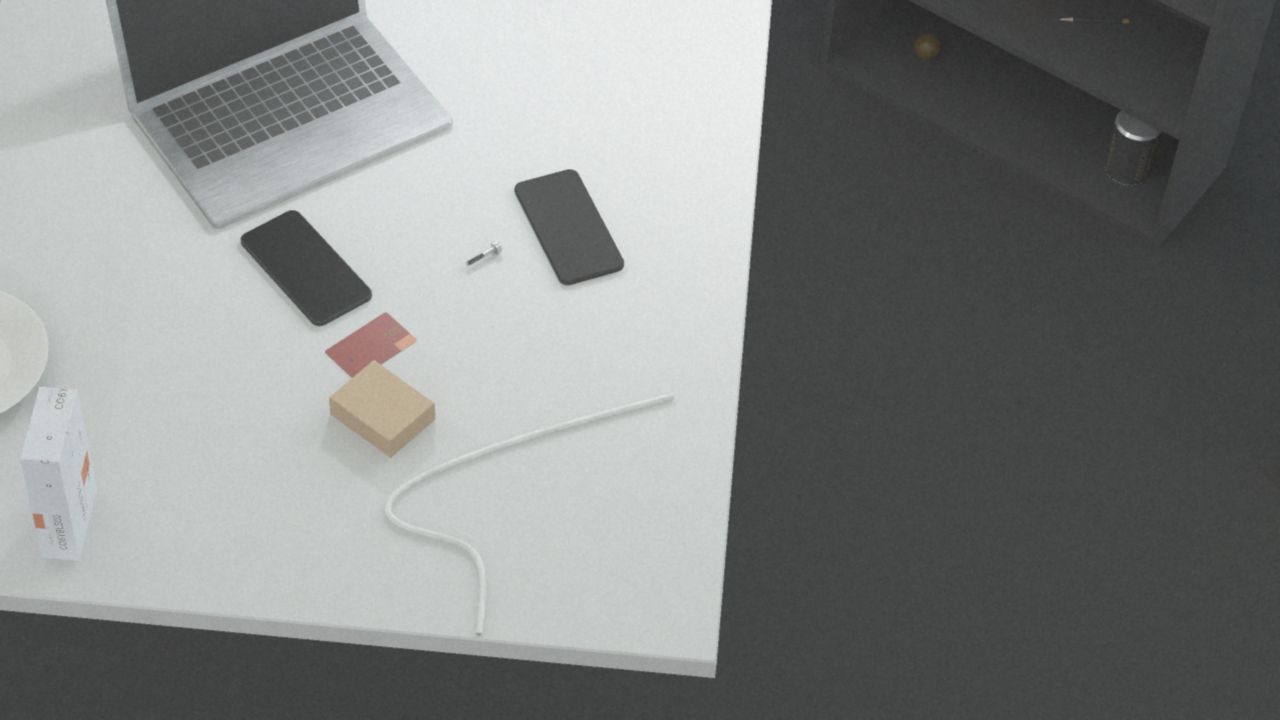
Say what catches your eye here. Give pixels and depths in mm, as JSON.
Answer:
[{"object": "phone", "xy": [569, 227], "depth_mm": 3042}, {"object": "bolt", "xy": [493, 248], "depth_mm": 3015}]

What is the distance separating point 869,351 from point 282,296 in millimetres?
1363

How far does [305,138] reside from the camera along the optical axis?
10.194 feet

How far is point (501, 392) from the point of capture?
9.515ft

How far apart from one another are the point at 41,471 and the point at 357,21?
823 millimetres

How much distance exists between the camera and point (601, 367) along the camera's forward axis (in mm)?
2927

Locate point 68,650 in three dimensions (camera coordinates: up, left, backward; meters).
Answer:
(-0.396, 0.780, -3.729)

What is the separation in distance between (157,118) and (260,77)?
131 mm

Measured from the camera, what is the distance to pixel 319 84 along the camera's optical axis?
316.1 centimetres

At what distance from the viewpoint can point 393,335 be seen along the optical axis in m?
2.943

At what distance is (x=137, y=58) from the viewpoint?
308.2 cm

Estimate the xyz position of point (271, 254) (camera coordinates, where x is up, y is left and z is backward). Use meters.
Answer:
(0.116, 0.404, -3.000)

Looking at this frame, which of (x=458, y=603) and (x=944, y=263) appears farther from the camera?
(x=944, y=263)

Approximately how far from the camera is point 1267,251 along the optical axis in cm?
427.9

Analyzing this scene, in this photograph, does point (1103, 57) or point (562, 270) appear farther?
point (1103, 57)

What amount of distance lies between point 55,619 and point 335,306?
1.022m

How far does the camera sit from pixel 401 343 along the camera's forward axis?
115.60 inches

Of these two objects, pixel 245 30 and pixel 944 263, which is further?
pixel 944 263
